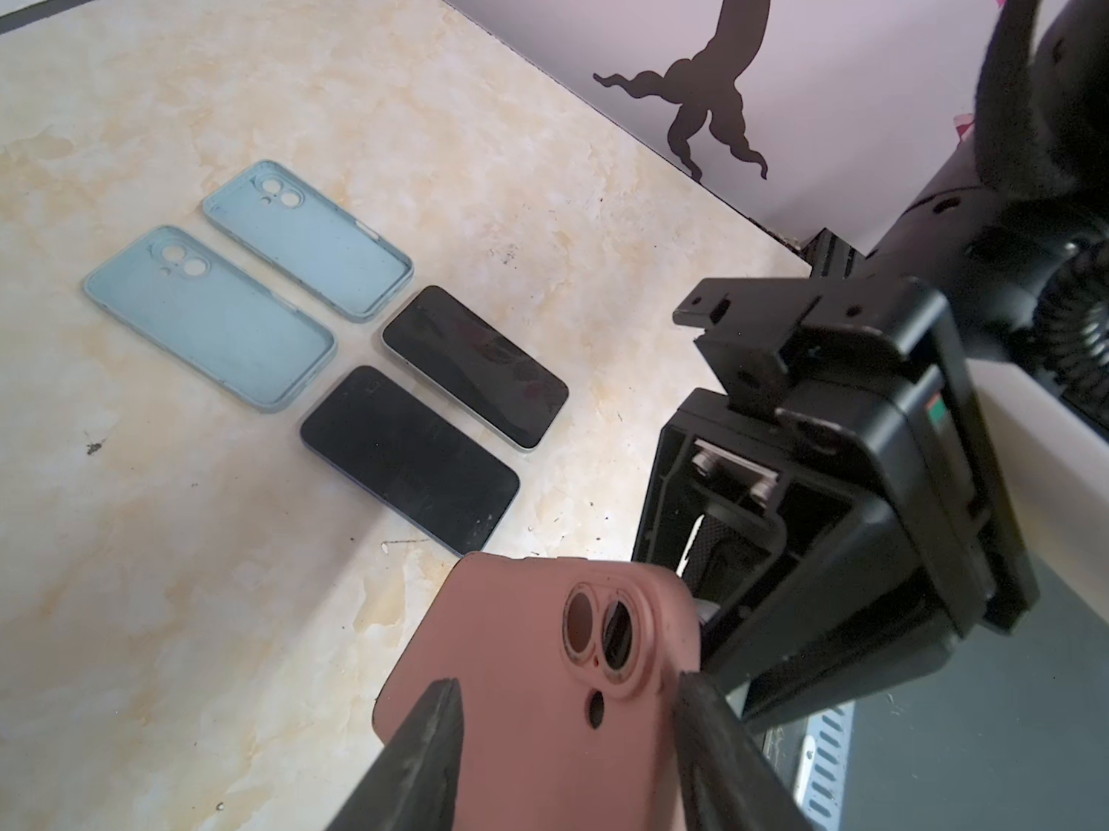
Find the true width of the bare dark-screened phone at (381, 436). Answer in a sentence.
In reality, the bare dark-screened phone at (381, 436) is 70 mm wide.
what depth is the bare dark-screened phone at (381, 436) at
Answer in a sentence.
From the viewpoint of this photo, the bare dark-screened phone at (381, 436) is 356 mm away.
How far does the phone case at (292, 227) extend at its longest? Answer in a sentence.
At its longest, the phone case at (292, 227) measures roughly 155 mm.
Next: overall length of the bare dark-screened phone at (381, 436). Answer in a sentence.
Measured along its longest side, the bare dark-screened phone at (381, 436) is about 147 mm.
distance from camera to the phone case at (292, 227)? Answer in a sentence.
The range from the camera to the phone case at (292, 227) is 404 mm.
